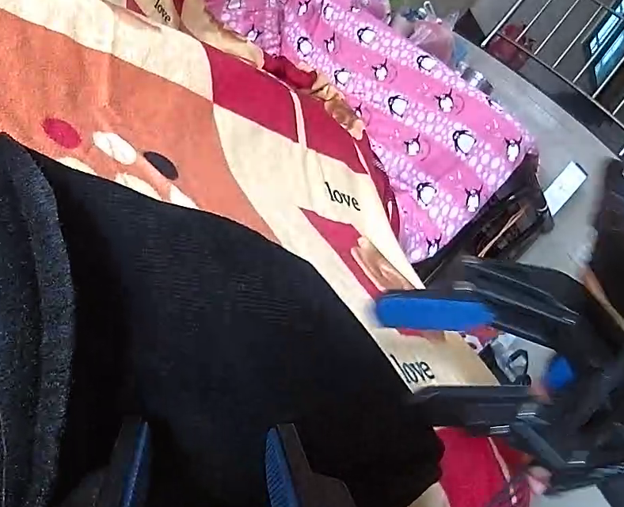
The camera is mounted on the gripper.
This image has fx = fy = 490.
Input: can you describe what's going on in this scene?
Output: a dark piece of clothing or cloth is laid out on a bed with a colorful patterned blanket, and there's a pink penguin-print cover behind it. black gripper fingers with blue pads show at the bottom edge, and another similar black and blue gripper is on the right. some metal bars and a bit of cluttered floor are visible toward the top right.
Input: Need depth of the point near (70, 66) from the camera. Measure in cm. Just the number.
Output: 30.6
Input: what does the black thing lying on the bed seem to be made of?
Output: soft fabric
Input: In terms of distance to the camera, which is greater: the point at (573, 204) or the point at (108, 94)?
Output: point at (573, 204)
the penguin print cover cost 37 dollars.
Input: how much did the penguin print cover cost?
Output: 37 dollars
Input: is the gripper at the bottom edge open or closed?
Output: it's open
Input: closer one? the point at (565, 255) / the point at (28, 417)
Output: point at (28, 417)
